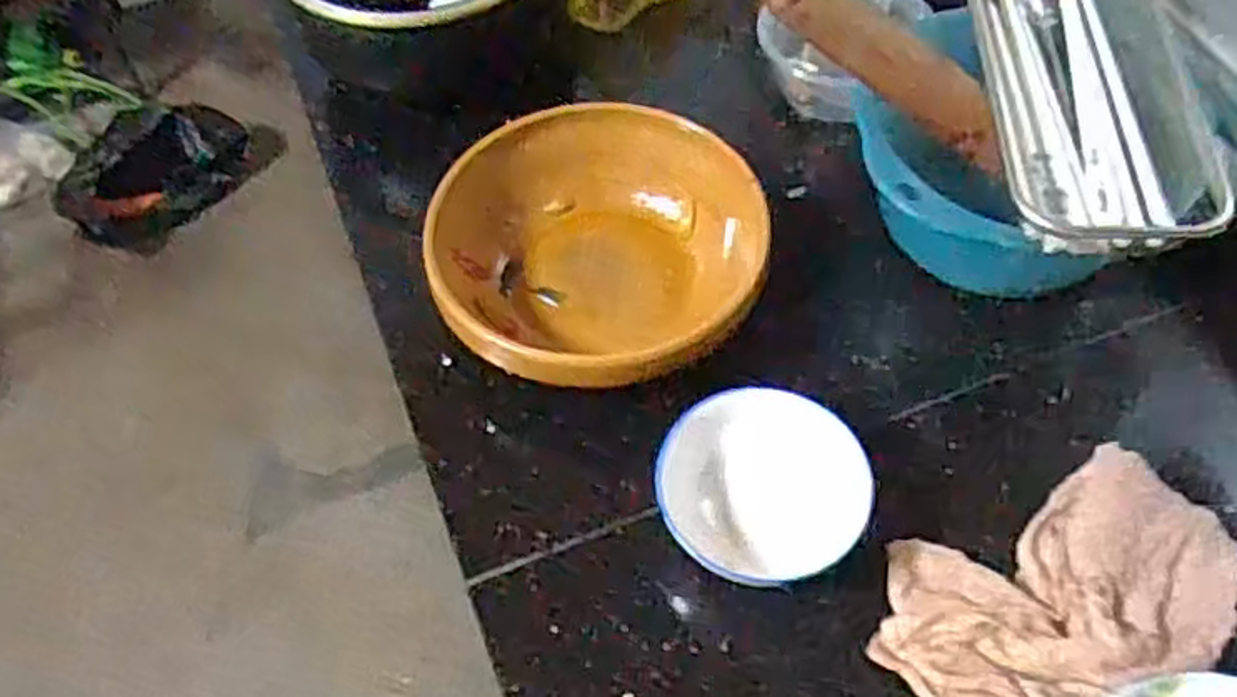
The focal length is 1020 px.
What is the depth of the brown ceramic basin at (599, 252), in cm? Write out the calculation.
Edges: (422, 243), (770, 243)
True span ≈ 23.9 cm
Span in the image = 770 - 422 = 348 px
Depth = focal length × true span / span in the image = 1020 × 23.9 / 348 = 70.1 cm
